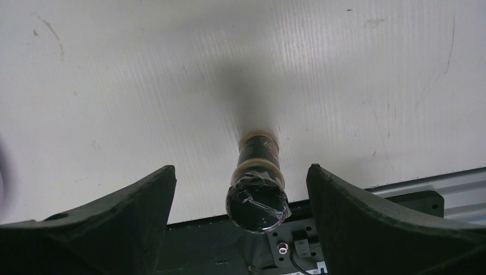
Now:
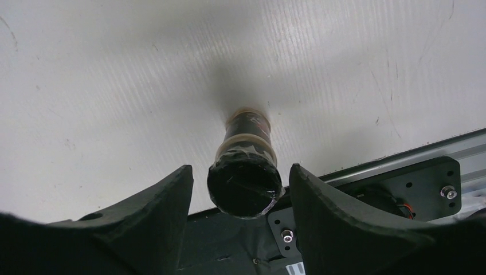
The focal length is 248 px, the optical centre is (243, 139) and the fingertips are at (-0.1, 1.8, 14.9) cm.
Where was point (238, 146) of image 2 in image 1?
[254, 171]
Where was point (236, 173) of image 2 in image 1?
[252, 195]
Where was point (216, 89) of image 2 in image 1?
[232, 109]
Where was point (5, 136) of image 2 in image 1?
[39, 133]
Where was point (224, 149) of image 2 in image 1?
[241, 171]
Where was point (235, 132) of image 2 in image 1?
[250, 155]
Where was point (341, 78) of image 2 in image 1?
[346, 113]
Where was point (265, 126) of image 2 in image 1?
[275, 151]
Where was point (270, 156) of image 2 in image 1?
[280, 181]
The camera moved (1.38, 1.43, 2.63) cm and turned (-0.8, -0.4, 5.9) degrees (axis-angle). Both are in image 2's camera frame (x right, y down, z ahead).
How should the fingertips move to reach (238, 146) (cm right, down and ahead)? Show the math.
Same point in image 1: (254, 171)
Lens distortion: small
With the camera's turn undone = (254, 171) rotated by (0.8, 0.4, -5.9) degrees = (259, 166)
Disparity in x = 259 - 238 = 21 px
Pixels from centre = 259 - 243 = 16 px
Depth = (focal length × move right - pixels from centre × move ahead) / disparity = (248 × 1.38 - 16 × 2.63) / 21 = (342.24 - 42.08) / 21 = 300.16 / 21 = 14.3 cm
Right of the camera = (x - centre x) × depth / focal length = (238 - 243) × 14.3 / 248 = -0.3 cm
Down from the camera = (y - centre y) × depth / focal length = (146 - 139) × 14.3 / 248 = 0.4 cm
Offset = (right, down, depth) - fingertips = (-0.3, 0.4, 14.3) - (-0.1, 1.8, 14.9) = (-0.2, -1.4, -0.6) cm
Between the fingers? maybe
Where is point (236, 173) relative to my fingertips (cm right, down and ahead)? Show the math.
Same point in image 1: (252, 195)
Lens distortion: small
With the camera's turn undone = (252, 195) rotated by (0.8, 0.4, -5.9) degrees = (259, 190)
Disparity in x = 259 - 236 = 23 px
Pixels from centre = 259 - 243 = 16 px
Depth = (focal length × move right - pixels from centre × move ahead) / disparity = (248 × 1.38 - 16 × 2.63) / 23 = (342.24 - 42.08) / 23 = 300.16 / 23 = 13.1 cm
Right of the camera = (x - centre x) × depth / focal length = (236 - 243) × 13.1 / 248 = -0.4 cm
Down from the camera = (y - centre y) × depth / focal length = (173 - 139) × 13.1 / 248 = 1.8 cm
Offset = (right, down, depth) - fingertips = (-0.4, 1.8, 13.1) - (-0.1, 1.8, 14.9) = (-0.3, 0.0, -1.8) cm
Between the fingers? maybe
